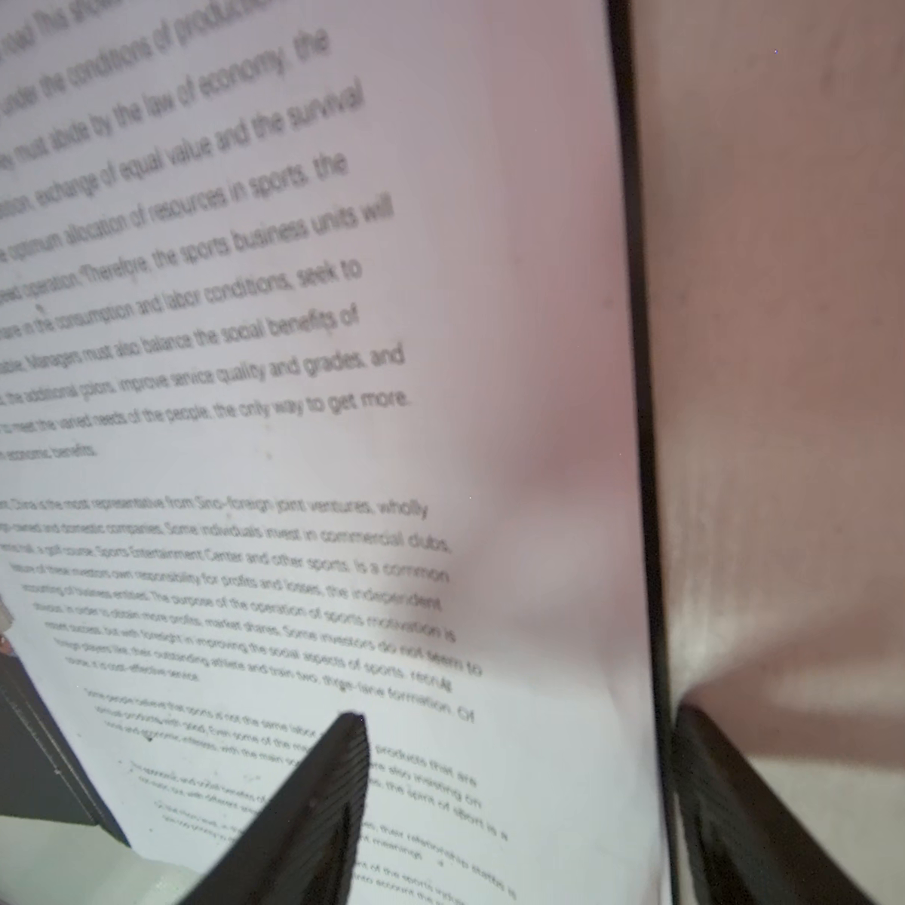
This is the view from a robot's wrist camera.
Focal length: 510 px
> Sideways and up-down adjustment to point the claw at the files seen at 286,393?
Left by 0.038 m, then up by 0.057 m.
> How far is the files seen at 286,393 beyond where the jaws currently end, along the gripper axis?
0.020 m.
